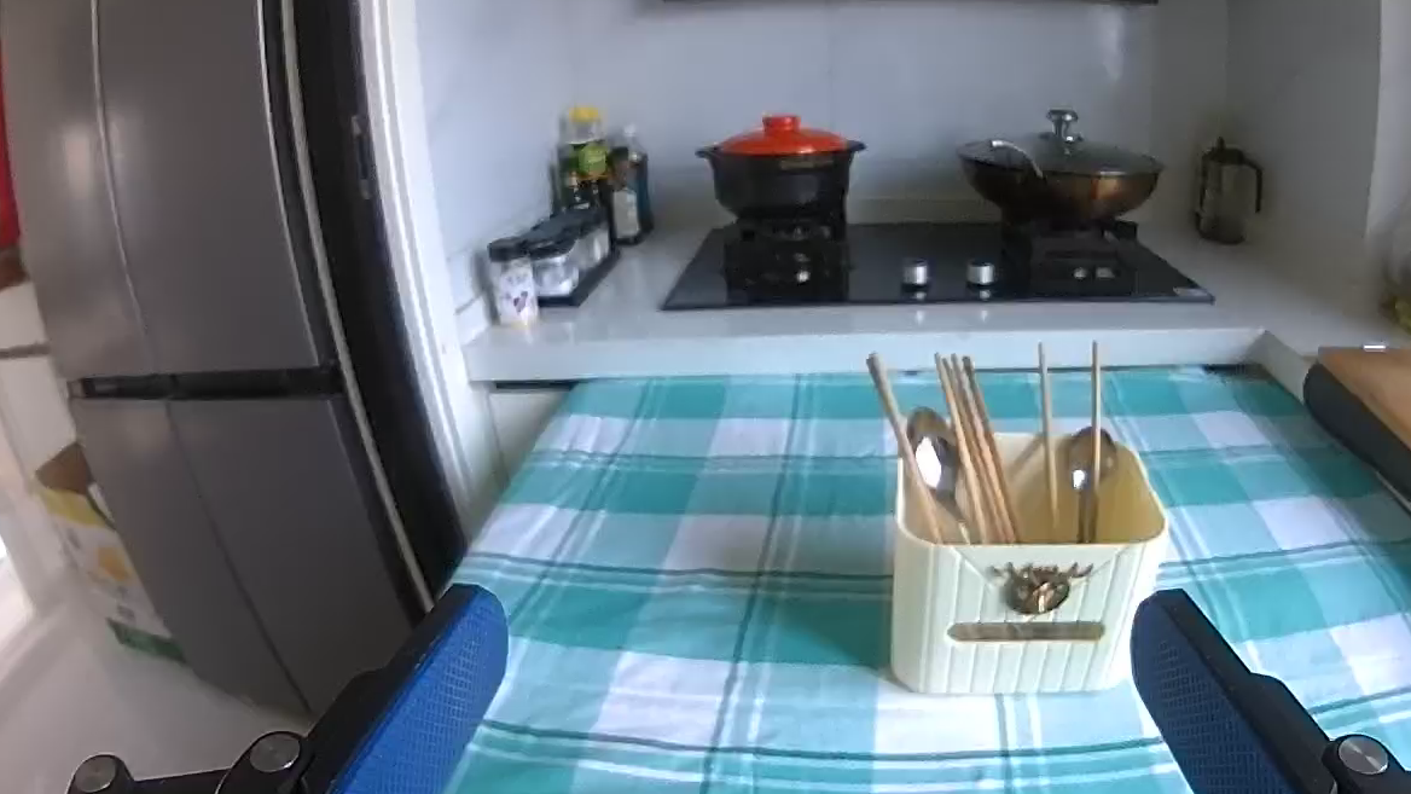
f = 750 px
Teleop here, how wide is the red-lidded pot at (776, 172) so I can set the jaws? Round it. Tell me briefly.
About 21 cm.

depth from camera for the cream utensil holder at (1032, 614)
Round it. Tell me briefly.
41 cm or so.

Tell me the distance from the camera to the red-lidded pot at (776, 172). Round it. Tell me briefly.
Roughly 104 cm.

